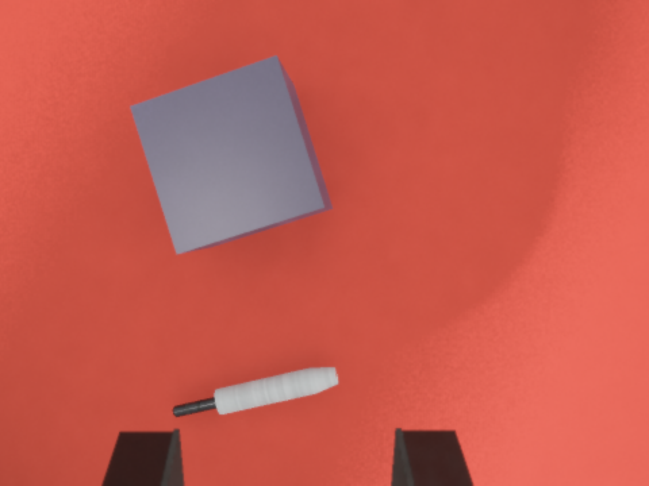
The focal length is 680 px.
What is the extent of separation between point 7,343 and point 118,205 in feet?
0.184

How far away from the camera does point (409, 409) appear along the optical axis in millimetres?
201

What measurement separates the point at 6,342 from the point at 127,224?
0.054 meters

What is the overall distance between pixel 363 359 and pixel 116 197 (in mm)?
88

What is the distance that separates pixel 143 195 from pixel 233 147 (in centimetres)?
5.3

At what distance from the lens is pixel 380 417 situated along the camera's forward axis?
0.202 metres

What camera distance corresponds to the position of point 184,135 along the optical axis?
16.4cm

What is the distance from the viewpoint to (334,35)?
0.649 feet

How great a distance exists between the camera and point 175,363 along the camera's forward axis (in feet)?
0.673

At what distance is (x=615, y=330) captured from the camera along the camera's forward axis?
19.6 centimetres

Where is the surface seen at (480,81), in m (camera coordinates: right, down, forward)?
(0.044, -0.046, 0.196)

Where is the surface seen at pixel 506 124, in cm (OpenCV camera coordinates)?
(5.1, -3.3, 19.6)

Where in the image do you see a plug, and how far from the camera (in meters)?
(264, 392), 0.196 meters

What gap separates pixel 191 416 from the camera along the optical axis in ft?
0.674

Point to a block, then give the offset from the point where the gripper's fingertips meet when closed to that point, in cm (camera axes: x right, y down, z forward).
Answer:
(231, 155), offset (-1.6, -6.0, 4.4)

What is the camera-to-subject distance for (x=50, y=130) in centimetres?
20.5

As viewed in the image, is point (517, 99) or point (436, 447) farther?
point (517, 99)

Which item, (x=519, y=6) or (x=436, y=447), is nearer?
(x=436, y=447)
